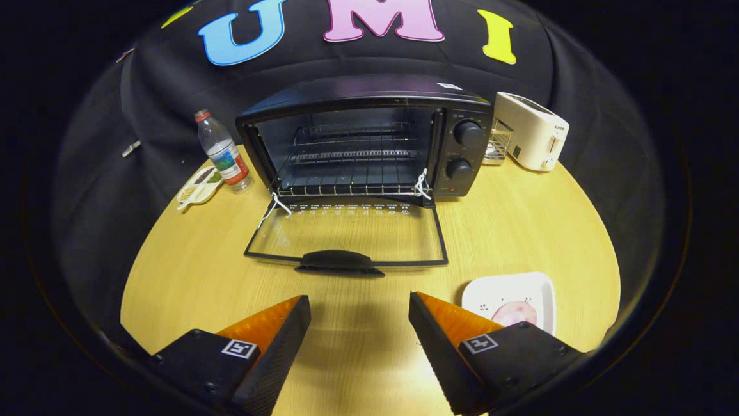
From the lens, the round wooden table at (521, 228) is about 28.9 cm away.
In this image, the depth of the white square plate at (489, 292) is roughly 22.4 cm.
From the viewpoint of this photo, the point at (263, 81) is 46.1 cm away.
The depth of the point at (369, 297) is 24.6 cm.
